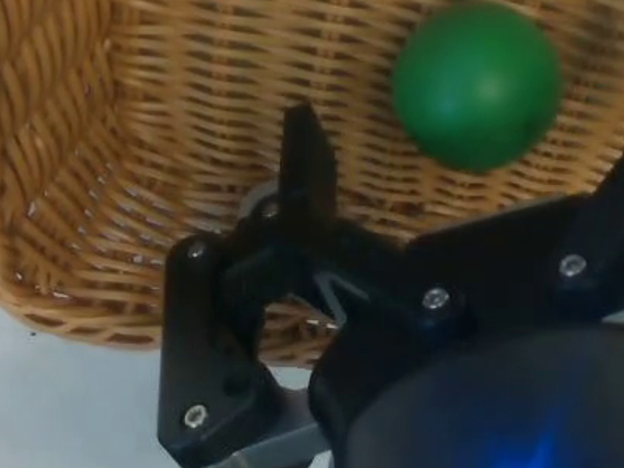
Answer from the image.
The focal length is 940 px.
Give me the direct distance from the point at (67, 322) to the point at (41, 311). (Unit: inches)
0.3 in
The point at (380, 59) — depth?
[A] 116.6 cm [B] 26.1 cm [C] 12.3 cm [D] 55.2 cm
B
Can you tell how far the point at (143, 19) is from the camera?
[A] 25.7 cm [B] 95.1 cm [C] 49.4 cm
A
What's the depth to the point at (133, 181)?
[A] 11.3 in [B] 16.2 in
A
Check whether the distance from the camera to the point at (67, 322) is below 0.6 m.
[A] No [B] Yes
B
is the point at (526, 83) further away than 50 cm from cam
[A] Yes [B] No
B
